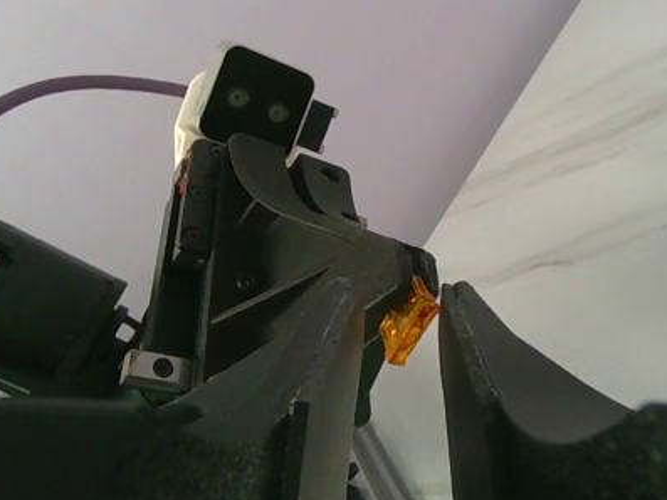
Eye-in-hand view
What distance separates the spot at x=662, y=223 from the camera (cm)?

41.0 centimetres

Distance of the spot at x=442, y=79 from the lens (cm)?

76.5 centimetres

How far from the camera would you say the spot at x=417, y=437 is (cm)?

54.7 centimetres

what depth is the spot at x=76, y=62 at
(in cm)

69.9 centimetres

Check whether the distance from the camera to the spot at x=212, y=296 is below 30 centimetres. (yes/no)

yes

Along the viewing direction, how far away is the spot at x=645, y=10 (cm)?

57.0 centimetres

